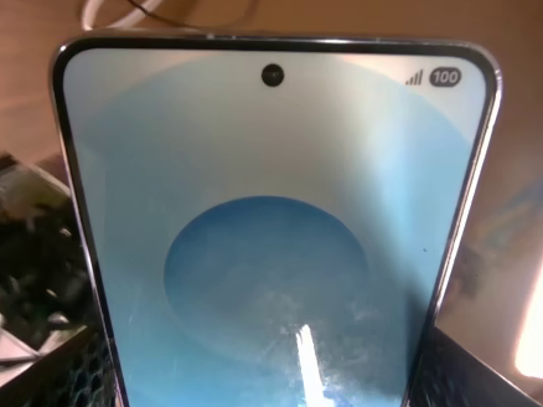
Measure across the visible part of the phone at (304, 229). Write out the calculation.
Physical span ≈ 7.0 cm
Endpoints: (81, 229), (460, 229)
Span in the image = 460 - 81 = 379 px
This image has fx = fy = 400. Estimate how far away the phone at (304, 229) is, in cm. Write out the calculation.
Distance = focal length × physical span / span in the image = 400 × 7.0 / 379 = 7.4 cm
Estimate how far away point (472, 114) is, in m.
0.063
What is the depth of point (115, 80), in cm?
6.3
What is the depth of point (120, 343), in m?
0.086
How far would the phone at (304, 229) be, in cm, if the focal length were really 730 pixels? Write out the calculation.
Distance = focal length × physical span / span in the image = 730 × 7.0 / 379 = 13.5 cm
